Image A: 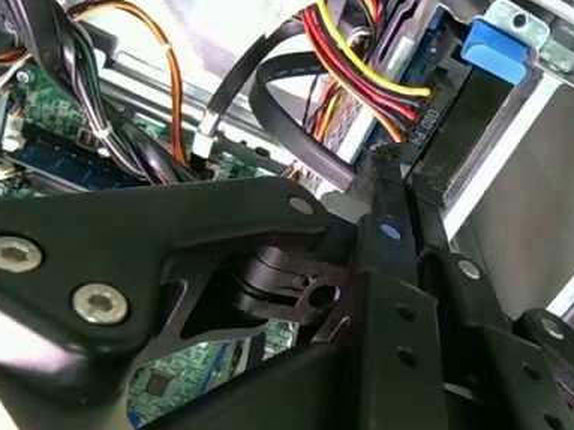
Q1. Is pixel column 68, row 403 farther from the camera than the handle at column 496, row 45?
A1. no

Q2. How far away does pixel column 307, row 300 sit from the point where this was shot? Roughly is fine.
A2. ~11 centimeters

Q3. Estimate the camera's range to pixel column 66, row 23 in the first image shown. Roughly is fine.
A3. ~23 centimeters

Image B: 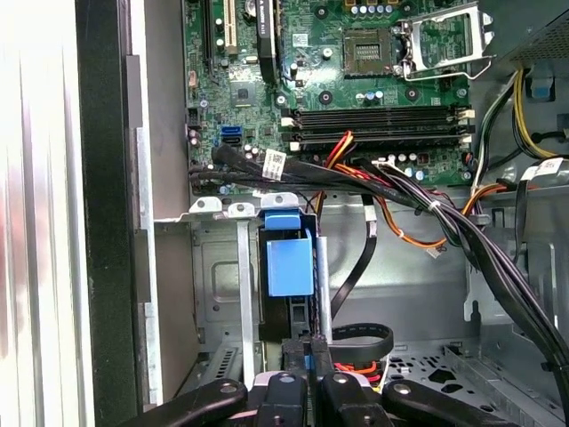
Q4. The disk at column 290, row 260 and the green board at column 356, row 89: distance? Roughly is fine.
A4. ~20 centimeters

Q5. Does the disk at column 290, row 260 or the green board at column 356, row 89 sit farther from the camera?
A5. the green board

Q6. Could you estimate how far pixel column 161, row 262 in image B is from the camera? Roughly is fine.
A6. ~23 centimeters

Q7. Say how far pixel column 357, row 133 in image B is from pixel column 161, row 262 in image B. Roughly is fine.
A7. ~18 centimeters

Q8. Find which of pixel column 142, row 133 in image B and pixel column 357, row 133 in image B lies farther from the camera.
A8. pixel column 357, row 133 in image B

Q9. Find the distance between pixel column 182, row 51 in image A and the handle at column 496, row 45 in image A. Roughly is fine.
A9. ~21 centimeters

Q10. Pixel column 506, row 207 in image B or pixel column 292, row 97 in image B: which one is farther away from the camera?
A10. pixel column 292, row 97 in image B

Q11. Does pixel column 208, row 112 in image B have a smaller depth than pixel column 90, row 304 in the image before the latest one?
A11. no

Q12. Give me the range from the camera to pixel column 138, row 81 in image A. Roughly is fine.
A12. ~33 centimeters

